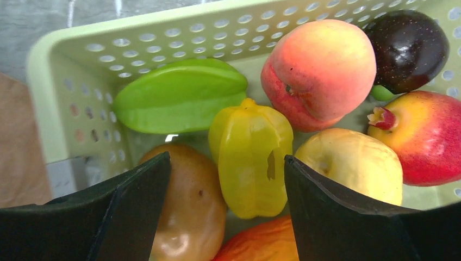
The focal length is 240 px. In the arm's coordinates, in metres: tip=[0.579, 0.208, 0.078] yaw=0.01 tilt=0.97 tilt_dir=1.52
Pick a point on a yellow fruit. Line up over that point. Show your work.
Yellow fruit: pixel (250, 163)
Where the gripper would land: (225, 159)
Offset right in the picture ≈ 0.016 m
Offset up in the picture ≈ -0.003 m
Picture right, in the arm's axes = (cos(yaw), sin(yaw)) = (cos(0.01), sin(0.01)) = (1.000, 0.010)
Picture up, in the arm's axes = (-sin(yaw), cos(yaw)) = (-0.010, 1.000)
Move = offset right × picture right + offset up × picture up = 0.016 × (1.000, 0.010) + (-0.003) × (-0.010, 1.000) = (0.016, -0.003) m
New position = tip + move = (0.579, 0.208) + (0.016, -0.003) = (0.595, 0.205) m
Length of the move = √(0.016² + (-0.003)²) = 0.016 m
Lined up already (within 0.02 m)? 0.016 < 0.02, so yes
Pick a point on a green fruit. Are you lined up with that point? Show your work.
Green fruit: pixel (179, 98)
Where the gripper would land: (225, 159)
Offset right in the picture ≈ -0.031 m
Offset up in the picture ≈ 0.040 m
Picture right, in the arm's axes = (cos(yaw), sin(yaw)) = (cos(0.01), sin(0.01)) = (1.000, 0.010)
Picture up, in the arm's axes = (-sin(yaw), cos(yaw)) = (-0.010, 1.000)
Move = offset right × picture right + offset up × picture up = -0.031 × (1.000, 0.010) + 0.040 × (-0.010, 1.000) = (-0.031, 0.040) m
New position = tip + move = (0.579, 0.208) + (-0.031, 0.040) = (0.548, 0.248) m
Length of the move = √((-0.031)² + 0.040²) = 0.051 m
Lined up (within 0.02 m)? 0.051 ≥ 0.02, so no
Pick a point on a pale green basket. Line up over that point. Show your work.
Pale green basket: pixel (136, 27)
Where the gripper would land: (225, 159)
Offset right in the picture ≈ -0.048 m
Offset up in the picture ≈ 0.069 m
Picture right, in the arm's axes = (cos(yaw), sin(yaw)) = (cos(0.01), sin(0.01)) = (1.000, 0.010)
Picture up, in the arm's axes = (-sin(yaw), cos(yaw)) = (-0.010, 1.000)
Move = offset right × picture right + offset up × picture up = -0.048 × (1.000, 0.010) + 0.069 × (-0.010, 1.000) = (-0.049, 0.069) m
New position = tip + move = (0.579, 0.208) + (-0.049, 0.069) = (0.530, 0.277) m
Length of the move = √((-0.049)² + 0.069²) = 0.085 m
Lined up already (within 0.02 m)? 0.085 ≥ 0.02, so no
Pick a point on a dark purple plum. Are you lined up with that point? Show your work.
Dark purple plum: pixel (410, 49)
Where the gripper would land: (225, 159)
Offset right in the picture ≈ 0.133 m
Offset up in the picture ≈ 0.078 m
Picture right, in the arm's axes = (cos(yaw), sin(yaw)) = (cos(0.01), sin(0.01)) = (1.000, 0.010)
Picture up, in the arm's axes = (-sin(yaw), cos(yaw)) = (-0.010, 1.000)
Move = offset right × picture right + offset up × picture up = 0.133 × (1.000, 0.010) + 0.078 × (-0.010, 1.000) = (0.132, 0.079) m
New position = tip + move = (0.579, 0.208) + (0.132, 0.079) = (0.711, 0.287) m
Length of the move = √(0.132² + 0.079²) = 0.154 m
Lined up (within 0.02 m)? 0.154 ≥ 0.02, so no
